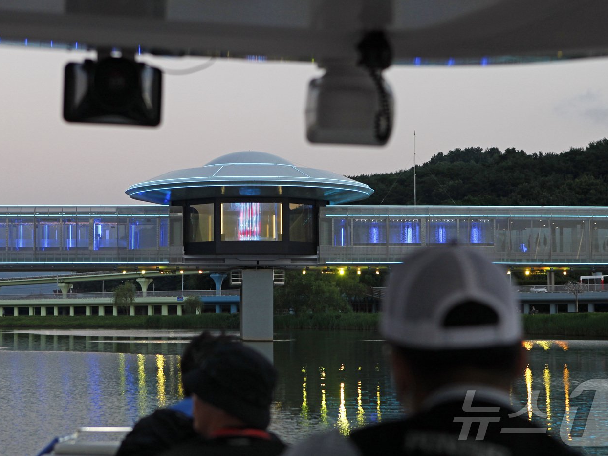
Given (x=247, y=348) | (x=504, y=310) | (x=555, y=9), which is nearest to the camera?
(x=504, y=310)

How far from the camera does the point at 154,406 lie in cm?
2019

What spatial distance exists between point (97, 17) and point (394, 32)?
1.91 m

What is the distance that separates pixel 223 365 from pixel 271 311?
42.9m

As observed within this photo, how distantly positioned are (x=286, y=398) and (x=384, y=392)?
3.29m

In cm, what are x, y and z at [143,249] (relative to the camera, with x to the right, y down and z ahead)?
(-857, 115, 4273)

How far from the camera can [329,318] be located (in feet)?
231

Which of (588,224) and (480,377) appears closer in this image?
(480,377)

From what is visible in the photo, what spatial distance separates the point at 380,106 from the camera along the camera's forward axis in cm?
518

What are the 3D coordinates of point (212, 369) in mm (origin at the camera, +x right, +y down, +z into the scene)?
(-297, 460, 2602)

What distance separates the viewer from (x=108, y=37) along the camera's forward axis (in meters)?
5.39

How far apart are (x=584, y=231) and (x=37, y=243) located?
1168 inches

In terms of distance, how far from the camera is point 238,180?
40.3 m

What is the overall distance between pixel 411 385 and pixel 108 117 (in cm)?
416

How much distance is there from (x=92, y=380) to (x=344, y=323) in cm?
4344

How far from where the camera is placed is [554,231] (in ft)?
144

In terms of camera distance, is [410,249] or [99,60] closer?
[99,60]

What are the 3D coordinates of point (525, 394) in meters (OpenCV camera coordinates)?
(6.41, 4.82, 23.13)

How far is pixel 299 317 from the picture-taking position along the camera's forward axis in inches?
2849

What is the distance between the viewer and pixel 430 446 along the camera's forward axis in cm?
141

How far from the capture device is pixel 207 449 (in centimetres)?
250

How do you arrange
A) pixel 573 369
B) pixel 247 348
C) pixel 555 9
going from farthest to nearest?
pixel 573 369
pixel 555 9
pixel 247 348
